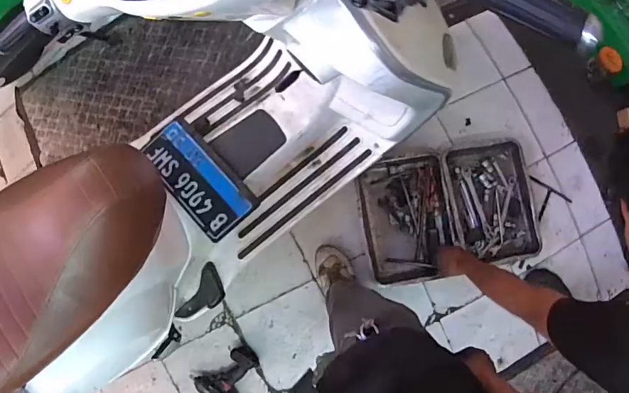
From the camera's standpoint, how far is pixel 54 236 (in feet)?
1.90

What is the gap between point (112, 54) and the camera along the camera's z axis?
4.630 feet

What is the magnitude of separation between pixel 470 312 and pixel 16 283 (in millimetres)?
1254

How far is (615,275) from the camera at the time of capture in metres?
1.26

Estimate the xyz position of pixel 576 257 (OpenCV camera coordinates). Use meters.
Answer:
(0.897, 0.161, 1.285)

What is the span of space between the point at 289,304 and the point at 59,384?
0.77 m

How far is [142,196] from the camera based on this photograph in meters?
0.65

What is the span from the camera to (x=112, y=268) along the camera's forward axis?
629 millimetres

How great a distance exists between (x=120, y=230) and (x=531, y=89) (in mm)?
1360

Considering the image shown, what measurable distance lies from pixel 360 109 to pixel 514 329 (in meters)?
0.94

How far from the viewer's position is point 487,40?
4.552ft

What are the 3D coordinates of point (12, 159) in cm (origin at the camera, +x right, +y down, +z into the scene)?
(-113.4, -19.6, 138.5)

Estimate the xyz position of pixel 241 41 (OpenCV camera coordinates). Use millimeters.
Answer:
(-235, -543, 1432)

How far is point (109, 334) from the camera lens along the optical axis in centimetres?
69.3

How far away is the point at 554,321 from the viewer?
75.6cm

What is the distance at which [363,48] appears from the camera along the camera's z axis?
44.8 centimetres

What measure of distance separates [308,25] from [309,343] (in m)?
1.06
